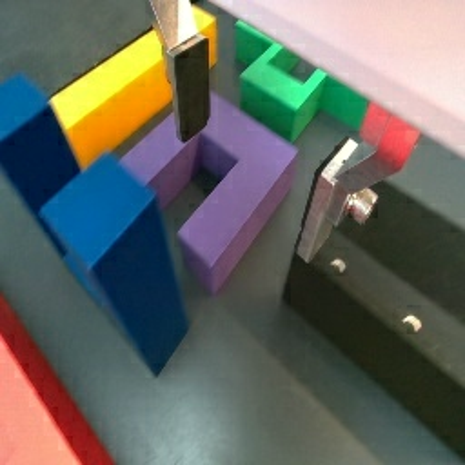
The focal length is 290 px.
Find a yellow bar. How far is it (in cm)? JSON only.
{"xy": [109, 102], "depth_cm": 23.9}
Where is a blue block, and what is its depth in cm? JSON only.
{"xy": [109, 227], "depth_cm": 9.8}
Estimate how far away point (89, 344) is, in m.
0.18
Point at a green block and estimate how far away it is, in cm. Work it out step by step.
Position in the image: (284, 104)
Opposite edges: (248, 68), (314, 112)
Size in the image = √((314 − 248)² + (112 − 68)²) = 79 px
Real size ≈ 7.0 cm
Depth = focal length × real size ÷ size in the image = 290 × 7.0 ÷ 79 = 25.7 cm
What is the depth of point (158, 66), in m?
0.26
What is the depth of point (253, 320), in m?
0.19
